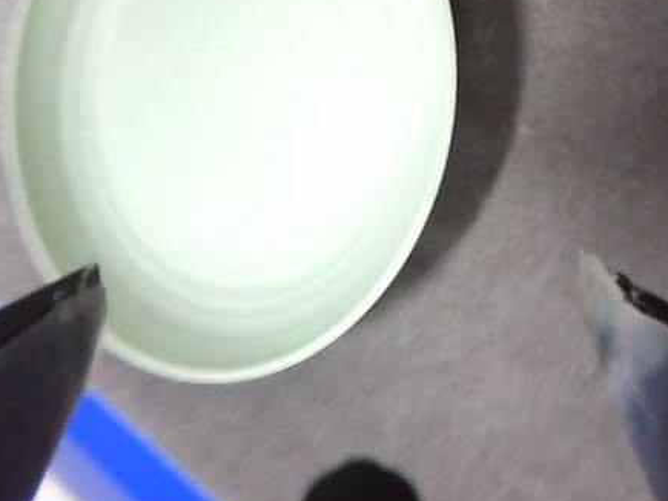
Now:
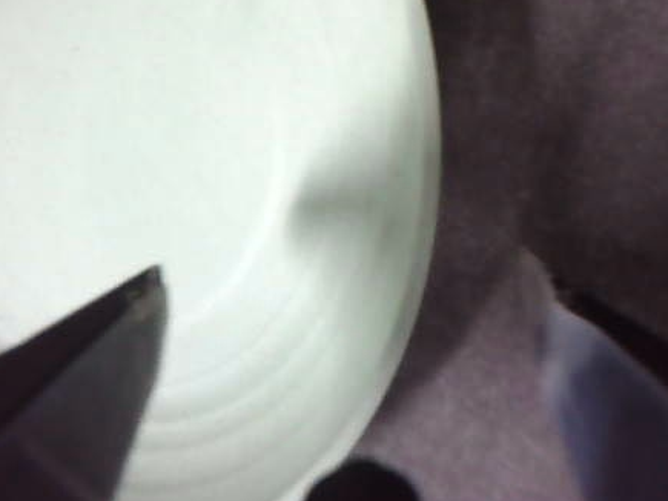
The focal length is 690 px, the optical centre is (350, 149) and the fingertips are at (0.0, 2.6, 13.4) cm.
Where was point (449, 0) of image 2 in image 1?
[465, 1]
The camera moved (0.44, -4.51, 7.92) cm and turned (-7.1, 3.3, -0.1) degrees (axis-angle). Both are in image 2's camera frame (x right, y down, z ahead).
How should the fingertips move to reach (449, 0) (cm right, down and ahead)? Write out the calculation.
In image 1: (465, 1)
Lens distortion: small
With the camera's turn undone = (465, 1) rotated by (7.1, -3.3, 0.1) degrees = (428, -90)
Parallax in y = -90 - 0 = -90 px
Pixels from centre = -90 - 149 = -239 px
Depth = (focal length · move down - pixels from centre · move ahead) / parallax = (690 · (-4.51) - (-239) · 7.92) / (-90) = (-3111.9 - (-1892.88)) / (-90) = -1219.02 / (-90) = 13.5 cm
Right of the camera = (x - centre x) · depth / focal length = (449 - 350) · 13.5 / 690 = 1.9 cm
Down from the camera = (y - centre y) · depth / focal length = (0 - 149) · 13.5 / 690 = -2.9 cm
Offset = (right, down, depth) - fingertips = (1.9, -2.9, 13.5) - (0.0, 2.6, 13.4) = (1.9, -5.5, 0.1) cm
Between the fingers? no
